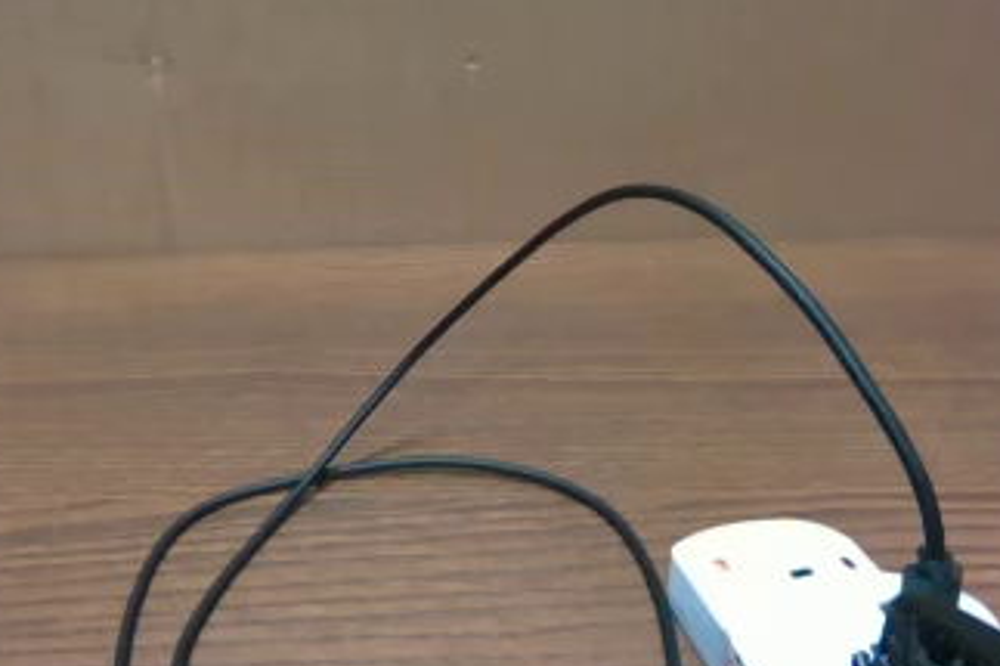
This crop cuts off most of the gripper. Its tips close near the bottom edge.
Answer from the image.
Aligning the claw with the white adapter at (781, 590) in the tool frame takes 12.3cm to the right and 15.2cm down.
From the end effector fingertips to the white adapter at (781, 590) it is 26.3cm.
